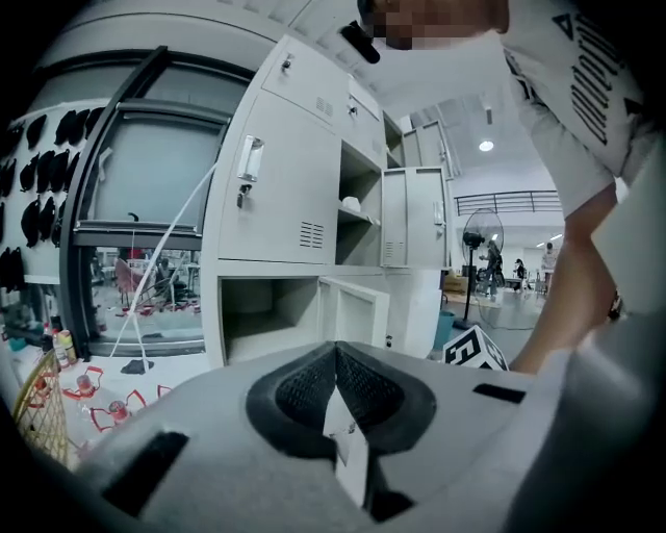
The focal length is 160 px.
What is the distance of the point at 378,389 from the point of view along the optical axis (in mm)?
62

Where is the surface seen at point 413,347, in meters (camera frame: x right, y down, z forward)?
(0.530, 0.536, 0.891)

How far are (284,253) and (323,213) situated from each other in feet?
0.51

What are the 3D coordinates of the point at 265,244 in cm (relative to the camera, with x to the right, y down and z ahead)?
(-14.0, -4.5, 31.8)

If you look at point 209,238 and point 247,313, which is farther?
point 247,313

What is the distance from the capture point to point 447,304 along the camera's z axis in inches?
110.51

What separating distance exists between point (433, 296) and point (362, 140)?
3.532 ft

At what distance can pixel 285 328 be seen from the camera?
1.775 ft

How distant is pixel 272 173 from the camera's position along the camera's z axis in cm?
31.2

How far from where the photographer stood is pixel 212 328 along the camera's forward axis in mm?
249

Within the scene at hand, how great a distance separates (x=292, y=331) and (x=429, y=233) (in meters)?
0.62

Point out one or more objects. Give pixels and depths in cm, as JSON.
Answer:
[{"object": "locker bank", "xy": [280, 177], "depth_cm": 32.6}]

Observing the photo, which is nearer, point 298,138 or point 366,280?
point 298,138

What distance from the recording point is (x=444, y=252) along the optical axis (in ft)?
1.69

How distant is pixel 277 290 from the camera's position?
67.8 centimetres

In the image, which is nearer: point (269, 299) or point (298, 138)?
point (298, 138)

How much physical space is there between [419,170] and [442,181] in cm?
10.5

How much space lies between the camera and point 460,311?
7.582ft
